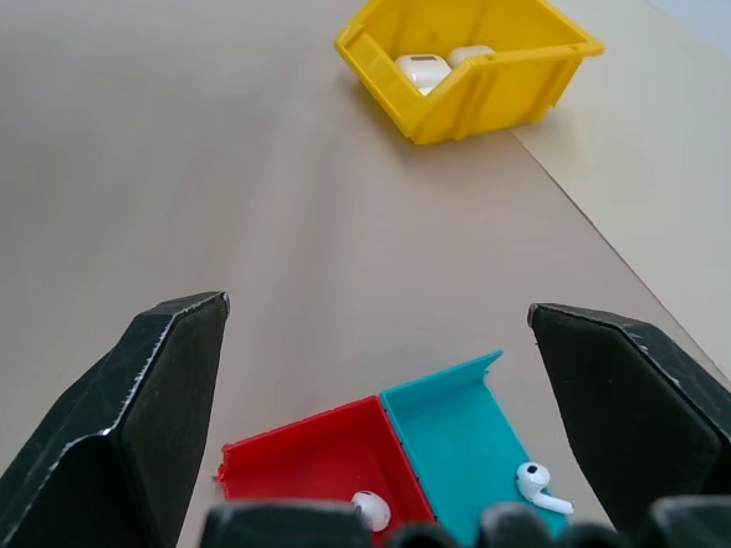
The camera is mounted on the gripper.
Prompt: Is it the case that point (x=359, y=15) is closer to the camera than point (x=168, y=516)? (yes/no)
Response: no

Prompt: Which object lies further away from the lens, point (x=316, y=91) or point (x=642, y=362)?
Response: point (x=316, y=91)

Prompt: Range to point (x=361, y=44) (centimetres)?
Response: around 37.0 centimeters

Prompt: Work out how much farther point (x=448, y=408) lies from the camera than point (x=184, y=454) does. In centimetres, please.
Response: around 16.6 centimeters

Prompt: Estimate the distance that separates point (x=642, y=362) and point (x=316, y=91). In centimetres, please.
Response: around 36.0 centimeters

